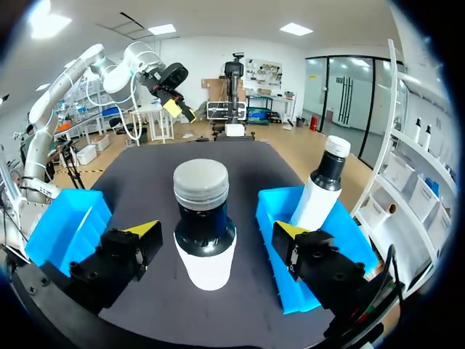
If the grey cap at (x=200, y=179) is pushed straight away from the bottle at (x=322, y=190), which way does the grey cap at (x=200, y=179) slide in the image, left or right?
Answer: left
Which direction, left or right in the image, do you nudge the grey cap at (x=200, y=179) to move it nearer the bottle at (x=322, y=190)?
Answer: right
